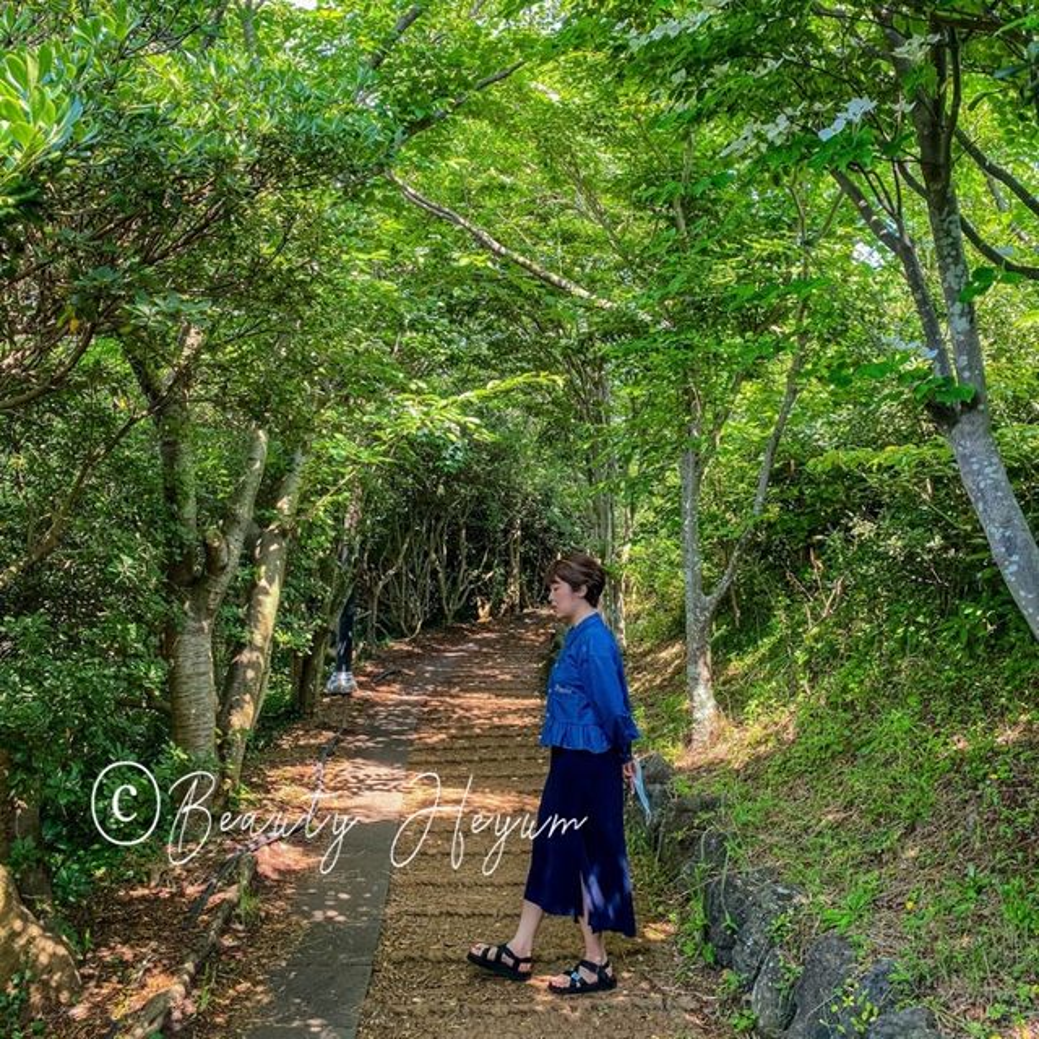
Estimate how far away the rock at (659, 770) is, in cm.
566.8
